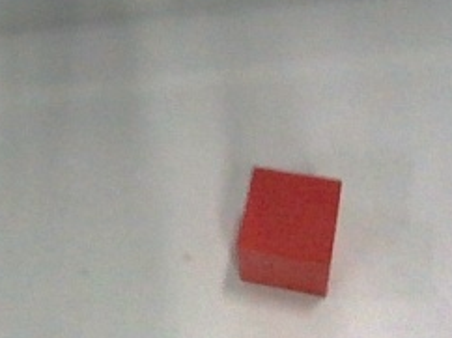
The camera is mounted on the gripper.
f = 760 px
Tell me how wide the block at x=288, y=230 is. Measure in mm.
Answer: That'd be about 35 millimetres.
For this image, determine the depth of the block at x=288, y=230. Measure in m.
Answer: Estimated at 0.28 metres.
